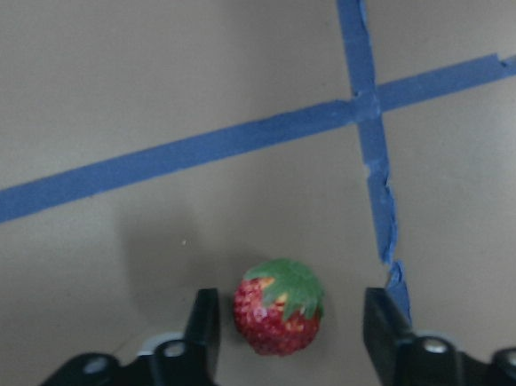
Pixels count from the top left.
Operator: To pick up the strawberry at (x=278, y=306), how wide is it across?
Robot: around 3.0cm
Operator: How far off is the strawberry at (x=278, y=306) from whoever took this picture?
Robot: around 13.2cm
